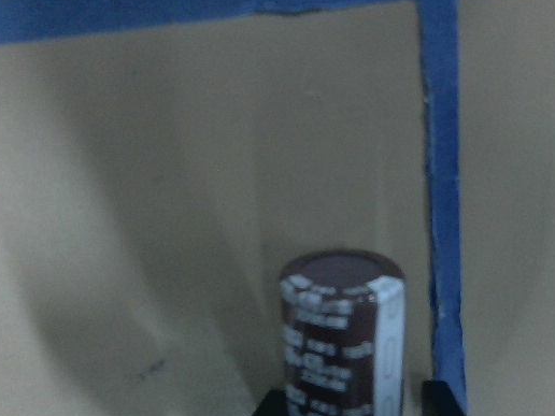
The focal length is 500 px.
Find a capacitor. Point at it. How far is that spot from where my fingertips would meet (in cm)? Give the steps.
Where the fingertips would meet: at (353, 411), depth: about 16.0 cm
Capacitor: at (341, 296), depth: about 11.3 cm
Forward = object depth - fingertip depth = 11.3 - 16.0 = -4.7 cm
Right of the fingertips: about -0.6 cm
Down from the fingertips: about -4.3 cm
Straight-line distance = sqrt(forward^2 + right^2 + down^2) = sqrt((-4.7)^2 + (-0.6)^2 + (-4.3)^2) = 6.4 cm
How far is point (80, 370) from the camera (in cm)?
13.5
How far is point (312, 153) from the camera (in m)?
0.124
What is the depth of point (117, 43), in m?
0.110
